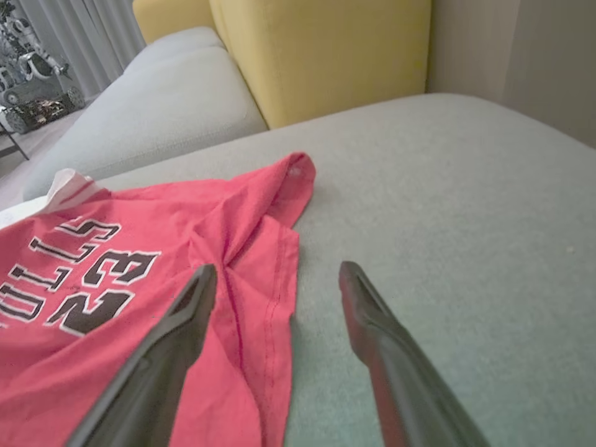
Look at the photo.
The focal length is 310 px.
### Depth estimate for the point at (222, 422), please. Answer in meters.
0.160 meters

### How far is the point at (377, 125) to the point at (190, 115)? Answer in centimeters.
43.3 centimeters

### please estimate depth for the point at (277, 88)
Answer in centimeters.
58.2 centimeters

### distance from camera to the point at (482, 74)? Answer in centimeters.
51.5 centimeters

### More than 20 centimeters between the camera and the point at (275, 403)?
no

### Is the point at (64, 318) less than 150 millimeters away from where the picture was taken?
no

